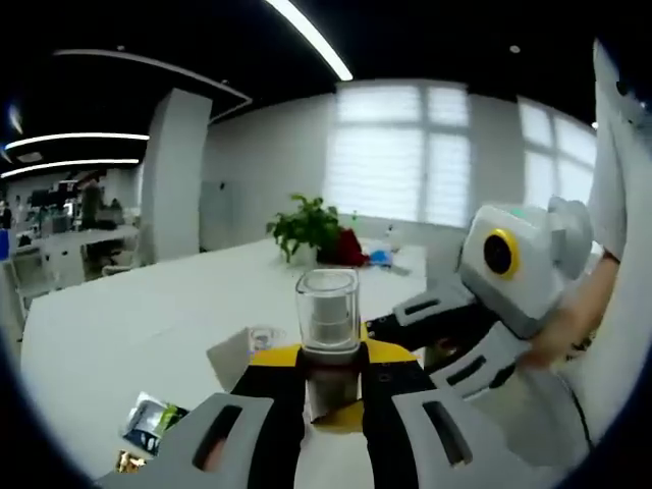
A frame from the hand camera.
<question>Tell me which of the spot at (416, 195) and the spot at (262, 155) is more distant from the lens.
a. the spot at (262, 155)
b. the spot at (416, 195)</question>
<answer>a. the spot at (262, 155)</answer>
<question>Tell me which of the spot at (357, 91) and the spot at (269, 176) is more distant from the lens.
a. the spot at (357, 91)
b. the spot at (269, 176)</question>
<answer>b. the spot at (269, 176)</answer>
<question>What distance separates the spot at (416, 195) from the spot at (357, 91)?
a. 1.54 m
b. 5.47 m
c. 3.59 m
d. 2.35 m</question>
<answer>a. 1.54 m</answer>
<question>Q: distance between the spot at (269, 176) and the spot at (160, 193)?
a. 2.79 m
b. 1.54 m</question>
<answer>b. 1.54 m</answer>
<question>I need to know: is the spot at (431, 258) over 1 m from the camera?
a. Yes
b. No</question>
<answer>a. Yes</answer>
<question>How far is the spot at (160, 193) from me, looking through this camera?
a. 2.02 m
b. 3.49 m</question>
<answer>a. 2.02 m</answer>
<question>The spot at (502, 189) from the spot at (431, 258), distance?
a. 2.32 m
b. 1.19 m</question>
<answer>b. 1.19 m</answer>
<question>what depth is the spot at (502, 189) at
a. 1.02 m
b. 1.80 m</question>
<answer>b. 1.80 m</answer>
